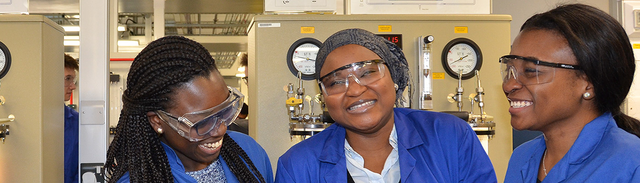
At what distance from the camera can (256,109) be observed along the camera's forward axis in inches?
113

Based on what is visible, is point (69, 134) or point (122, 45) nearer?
point (69, 134)

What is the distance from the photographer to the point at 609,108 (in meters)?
1.27

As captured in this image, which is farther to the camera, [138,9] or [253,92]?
[138,9]

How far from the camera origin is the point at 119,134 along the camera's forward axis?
1451 millimetres

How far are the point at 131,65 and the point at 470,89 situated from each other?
2.08 metres

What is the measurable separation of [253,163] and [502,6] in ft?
10.5

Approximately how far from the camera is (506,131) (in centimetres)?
296

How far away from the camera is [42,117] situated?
8.62ft

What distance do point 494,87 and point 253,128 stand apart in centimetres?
145

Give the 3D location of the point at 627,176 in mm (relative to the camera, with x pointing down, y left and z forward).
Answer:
(186, -675, 1104)

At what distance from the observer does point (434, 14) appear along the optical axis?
2957 mm

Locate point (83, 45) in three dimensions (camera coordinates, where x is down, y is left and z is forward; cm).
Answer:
(-18, 92, 197)

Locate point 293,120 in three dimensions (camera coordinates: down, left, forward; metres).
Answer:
(0.16, 0.15, 2.79)

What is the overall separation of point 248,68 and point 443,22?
123 centimetres

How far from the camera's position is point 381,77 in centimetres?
150

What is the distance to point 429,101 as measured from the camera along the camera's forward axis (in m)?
2.82

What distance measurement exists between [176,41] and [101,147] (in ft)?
2.72

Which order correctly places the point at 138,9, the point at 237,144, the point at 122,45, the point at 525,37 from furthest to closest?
the point at 122,45
the point at 138,9
the point at 237,144
the point at 525,37

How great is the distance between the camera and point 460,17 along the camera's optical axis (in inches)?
115

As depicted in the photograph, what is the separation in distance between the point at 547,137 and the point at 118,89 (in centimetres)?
442

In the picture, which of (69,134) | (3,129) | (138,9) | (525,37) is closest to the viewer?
(525,37)
